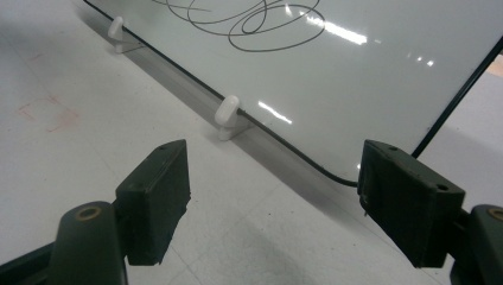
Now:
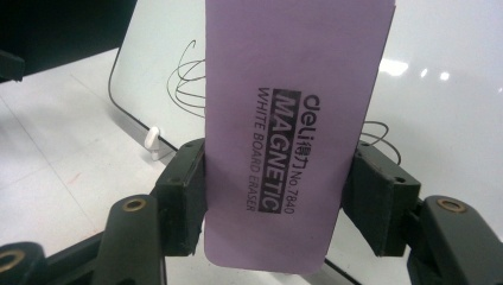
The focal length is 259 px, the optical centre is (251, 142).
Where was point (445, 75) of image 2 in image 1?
out of view
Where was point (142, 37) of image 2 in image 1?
out of view
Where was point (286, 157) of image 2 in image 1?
out of view
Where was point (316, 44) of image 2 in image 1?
out of view
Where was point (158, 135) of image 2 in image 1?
[122, 25]
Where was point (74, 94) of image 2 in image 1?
out of view
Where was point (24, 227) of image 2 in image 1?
out of view
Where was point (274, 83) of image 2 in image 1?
out of view
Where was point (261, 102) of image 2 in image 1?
out of view
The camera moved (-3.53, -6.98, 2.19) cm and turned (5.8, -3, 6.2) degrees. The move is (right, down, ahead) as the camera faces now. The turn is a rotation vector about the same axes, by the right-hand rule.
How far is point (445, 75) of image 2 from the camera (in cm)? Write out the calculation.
Same point in image 1: out of view, so can't triangulate
Depth by eye ≈ 13.5 cm
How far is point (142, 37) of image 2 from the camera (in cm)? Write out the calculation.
Same point in image 1: out of view, so can't triangulate
Depth by eye ≈ 28.4 cm
